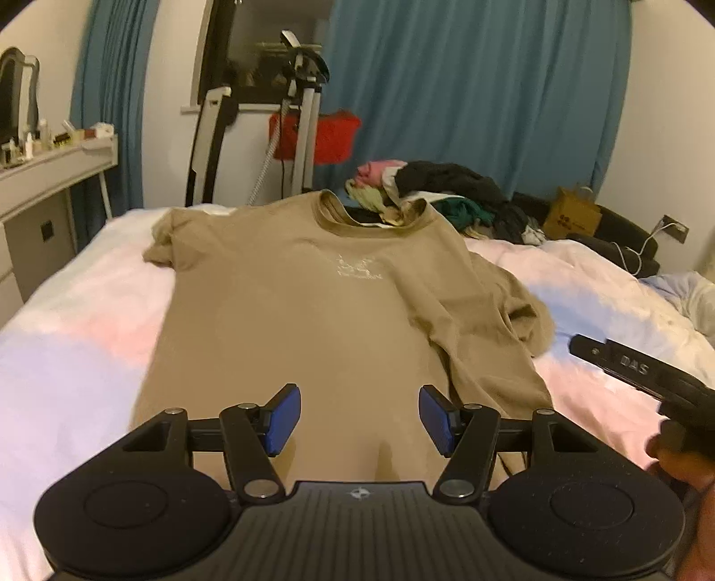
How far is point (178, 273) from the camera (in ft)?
1.35

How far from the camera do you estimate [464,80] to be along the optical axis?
134.4 cm

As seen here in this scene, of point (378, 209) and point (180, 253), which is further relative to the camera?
point (378, 209)

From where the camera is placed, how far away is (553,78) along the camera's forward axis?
1.30 m

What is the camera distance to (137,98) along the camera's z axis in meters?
1.23

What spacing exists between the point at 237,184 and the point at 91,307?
4.972 feet

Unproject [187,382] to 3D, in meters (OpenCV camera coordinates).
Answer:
(-0.165, 0.071, 0.281)

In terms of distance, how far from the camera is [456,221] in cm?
123.9

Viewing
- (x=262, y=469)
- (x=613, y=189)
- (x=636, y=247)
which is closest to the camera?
(x=262, y=469)

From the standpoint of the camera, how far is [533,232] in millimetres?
1384

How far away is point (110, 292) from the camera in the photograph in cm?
35.7

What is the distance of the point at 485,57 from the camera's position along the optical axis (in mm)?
1264

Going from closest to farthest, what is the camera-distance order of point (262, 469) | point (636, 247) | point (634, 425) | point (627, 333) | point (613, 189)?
point (262, 469)
point (634, 425)
point (627, 333)
point (636, 247)
point (613, 189)

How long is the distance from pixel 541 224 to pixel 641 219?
2.086 feet

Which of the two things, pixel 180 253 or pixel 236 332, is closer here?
pixel 236 332

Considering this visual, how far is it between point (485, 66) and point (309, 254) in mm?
1603

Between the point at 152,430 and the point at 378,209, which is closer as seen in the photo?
the point at 152,430

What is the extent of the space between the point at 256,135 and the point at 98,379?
5.319 ft

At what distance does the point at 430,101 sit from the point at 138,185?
65.66 inches

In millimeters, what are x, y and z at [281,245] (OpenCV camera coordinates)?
(-117, -93, 476)

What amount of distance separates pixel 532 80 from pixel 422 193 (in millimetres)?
1031

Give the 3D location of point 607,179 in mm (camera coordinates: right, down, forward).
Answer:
(1556, -808, 1557)

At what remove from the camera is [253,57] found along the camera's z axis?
1398 millimetres
